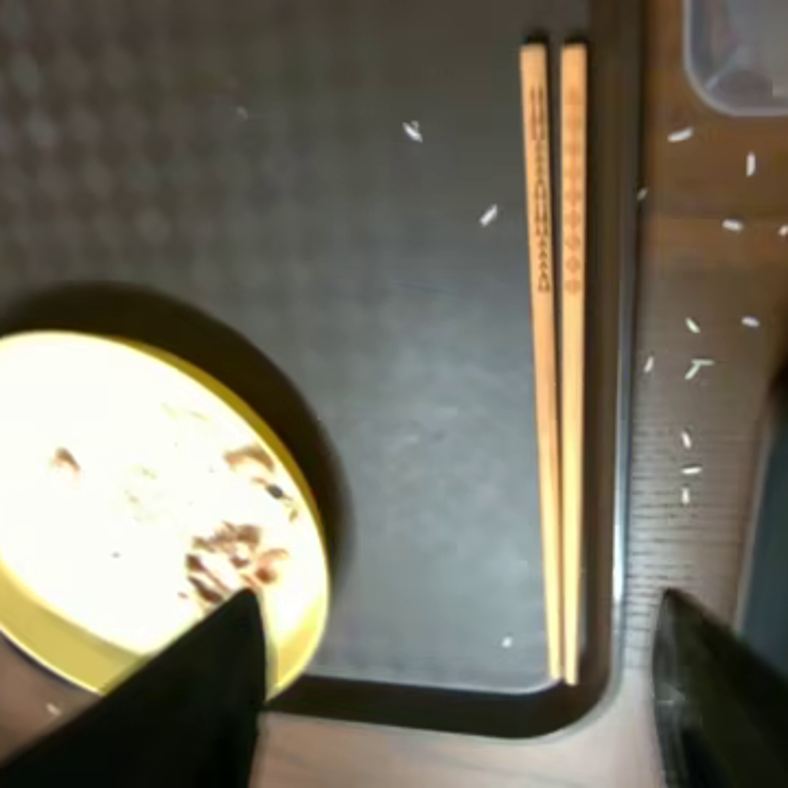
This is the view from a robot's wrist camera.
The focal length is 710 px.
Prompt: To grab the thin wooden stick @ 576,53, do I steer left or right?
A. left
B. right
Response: B. right

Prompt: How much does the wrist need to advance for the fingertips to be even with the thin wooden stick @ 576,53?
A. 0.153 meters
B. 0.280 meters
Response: A. 0.153 meters

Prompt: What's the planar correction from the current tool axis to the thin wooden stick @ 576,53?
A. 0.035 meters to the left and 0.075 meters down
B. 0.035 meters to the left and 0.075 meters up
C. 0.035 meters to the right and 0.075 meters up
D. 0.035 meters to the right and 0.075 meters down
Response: C. 0.035 meters to the right and 0.075 meters up

